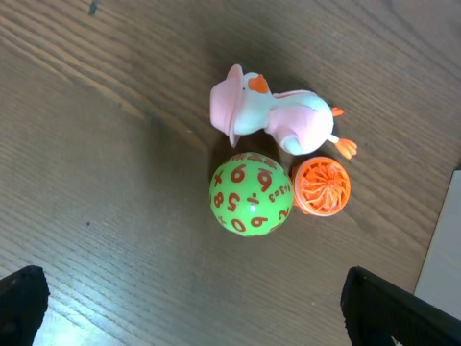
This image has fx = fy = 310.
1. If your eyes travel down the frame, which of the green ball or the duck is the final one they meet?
The green ball.
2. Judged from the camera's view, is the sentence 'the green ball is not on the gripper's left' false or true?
True.
